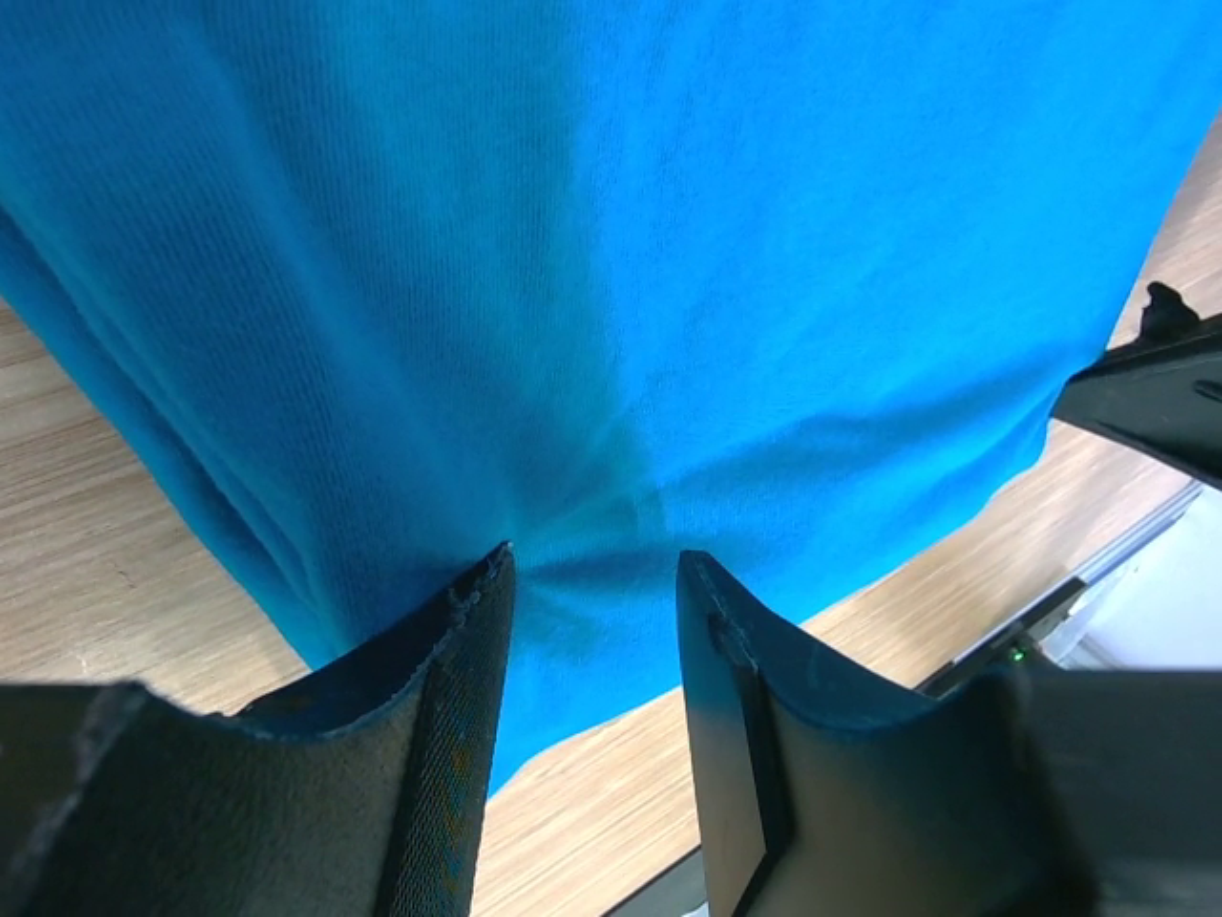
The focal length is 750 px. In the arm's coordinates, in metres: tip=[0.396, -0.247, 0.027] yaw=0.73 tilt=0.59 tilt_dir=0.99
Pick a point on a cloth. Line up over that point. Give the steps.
Cloth: at (600, 285)
Going straight down, the gripper lands at: (595, 554)
Offset right in the image ≈ 0.002 m
Offset up in the image ≈ 0.058 m
Image right, in the arm's axes = (cos(yaw), sin(yaw)) = (cos(0.73), sin(0.73)) = (0.745, 0.667)
Image up, in the arm's axes = (-sin(yaw), cos(yaw)) = (-0.667, 0.745)
Move = offset right × image right + offset up × image up = 0.002 × (0.745, 0.667) + 0.058 × (-0.667, 0.745) = (-0.037, 0.045) m
Goal = tip + move = (0.396, -0.247) + (-0.037, 0.045) = (0.359, -0.202) m
Distance to move = √((-0.037)² + 0.045²) = 0.058 m
Lined up before the move (within 0.02 m)? 0.058 ≥ 0.02, so no
